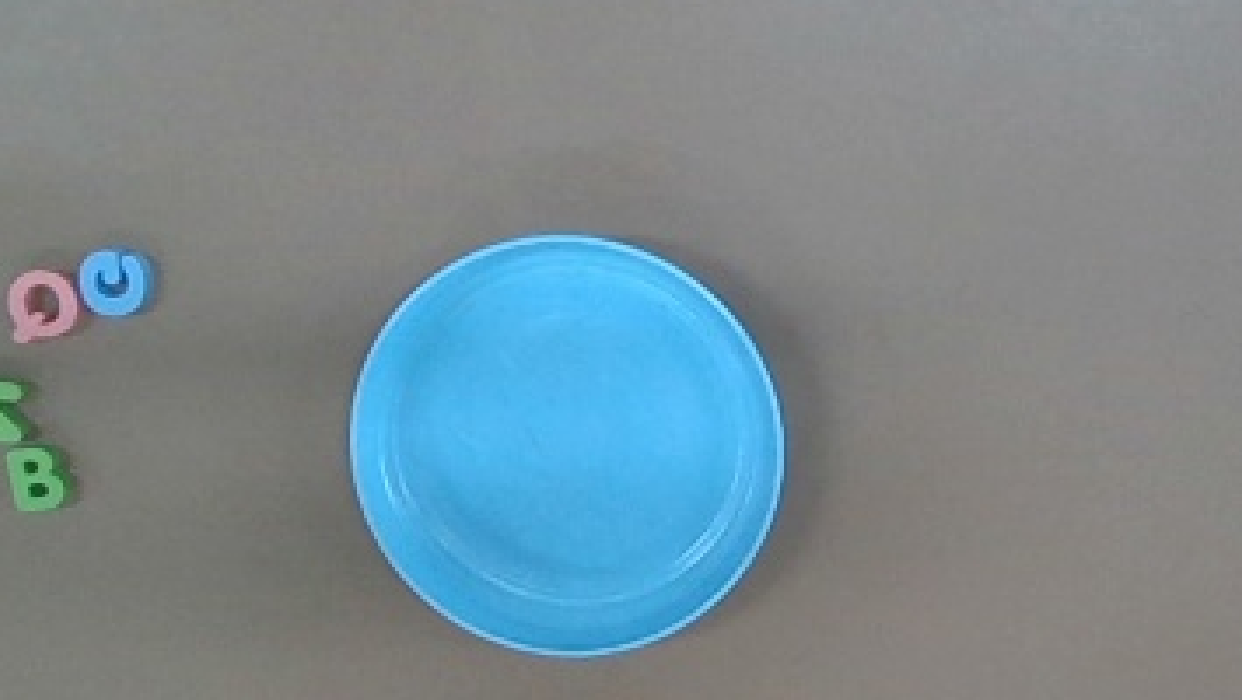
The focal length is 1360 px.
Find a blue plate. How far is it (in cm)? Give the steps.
Pixel: (568, 411)
Edge pixels: (351, 446), (781, 446)
Span in the image = 781 − 351 = 430 px
Real span ≈ 19.7 cm
Depth = focal length × real span ÷ span in the image = 1360 × 19.7 ÷ 430 = 62.3 cm
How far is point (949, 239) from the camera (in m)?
0.626
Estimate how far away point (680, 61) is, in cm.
61.7
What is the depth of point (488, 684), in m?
0.661
